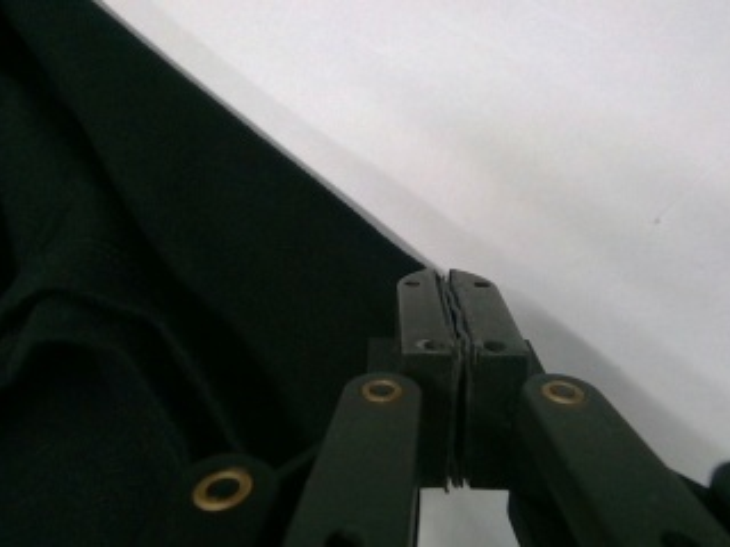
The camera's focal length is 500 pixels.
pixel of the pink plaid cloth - no pink plaid cloth visible
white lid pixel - no white lid visible
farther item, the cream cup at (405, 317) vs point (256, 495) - not in the image
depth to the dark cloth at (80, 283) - 4.6 inches
